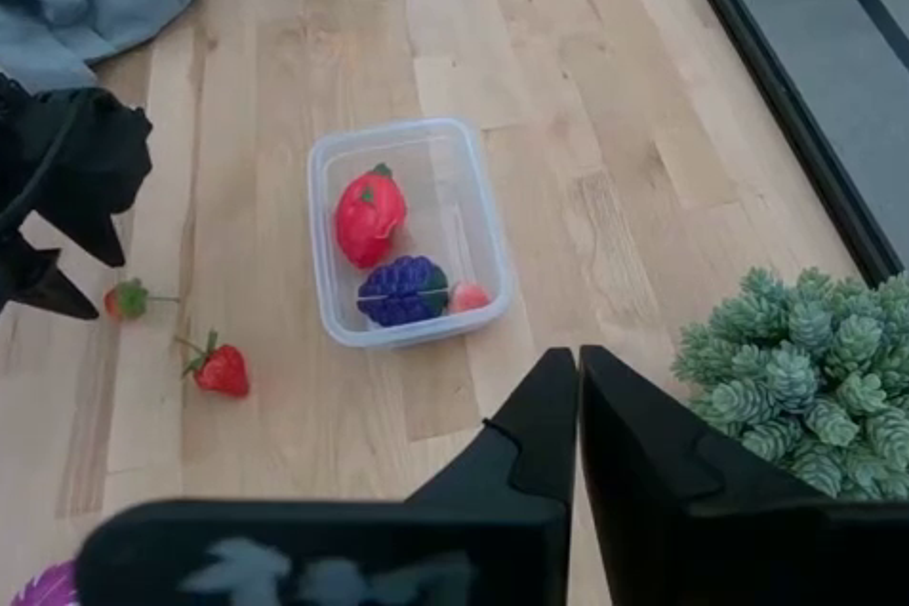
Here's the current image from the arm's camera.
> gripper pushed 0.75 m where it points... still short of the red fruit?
no
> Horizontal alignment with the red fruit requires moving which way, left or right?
left
